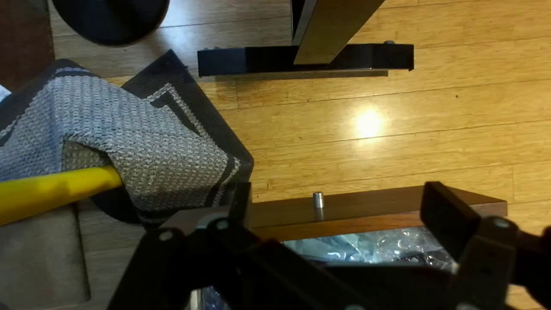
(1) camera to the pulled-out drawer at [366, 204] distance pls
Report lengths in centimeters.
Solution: I'd say 34.9 centimeters.
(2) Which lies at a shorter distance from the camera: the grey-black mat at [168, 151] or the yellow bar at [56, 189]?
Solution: The yellow bar, by the look of it.
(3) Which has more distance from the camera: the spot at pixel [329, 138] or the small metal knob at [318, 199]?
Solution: Farther: the spot at pixel [329, 138]
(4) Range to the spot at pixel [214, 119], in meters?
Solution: Estimated at 1.017 meters.
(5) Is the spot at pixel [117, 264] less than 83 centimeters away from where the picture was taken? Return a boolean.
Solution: False
